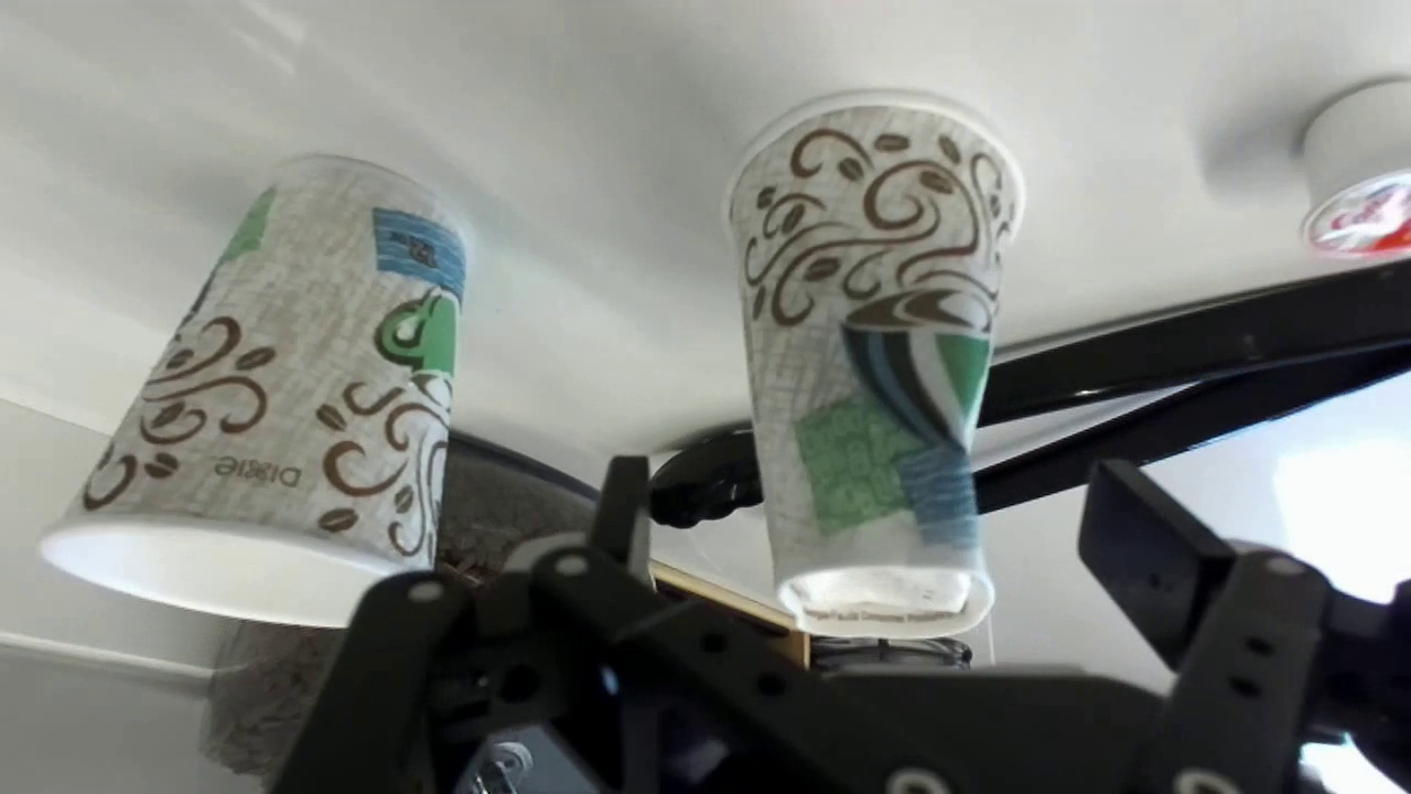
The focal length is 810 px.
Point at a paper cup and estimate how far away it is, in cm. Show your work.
Location: (874, 205)
Edge pixels: (842, 635), (883, 94)
Span in the image = √((883 - 842)² + (635 - 94)²) = 543 px
Physical span ≈ 13.0 cm
Distance from the camera = focal length · physical span / span in the image = 810 · 13.0 / 543 = 19.4 cm
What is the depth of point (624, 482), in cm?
14.2
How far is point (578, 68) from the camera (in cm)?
19.8
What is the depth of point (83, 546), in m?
0.18
